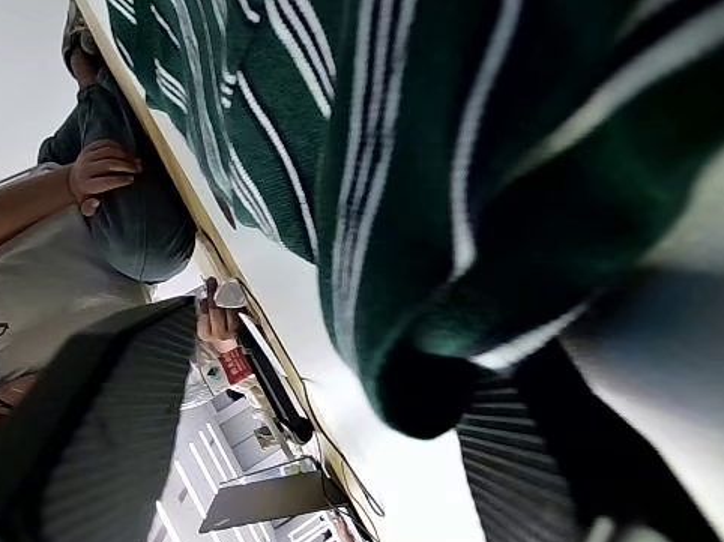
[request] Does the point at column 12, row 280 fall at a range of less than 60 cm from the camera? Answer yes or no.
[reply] no
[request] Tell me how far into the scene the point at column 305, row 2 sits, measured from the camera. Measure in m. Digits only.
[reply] 0.081
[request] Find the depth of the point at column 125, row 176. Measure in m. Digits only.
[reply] 0.792
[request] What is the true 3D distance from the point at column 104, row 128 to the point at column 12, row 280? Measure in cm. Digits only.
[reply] 33.0
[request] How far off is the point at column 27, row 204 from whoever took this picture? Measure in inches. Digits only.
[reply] 31.3
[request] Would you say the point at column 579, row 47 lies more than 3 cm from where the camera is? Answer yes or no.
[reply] yes
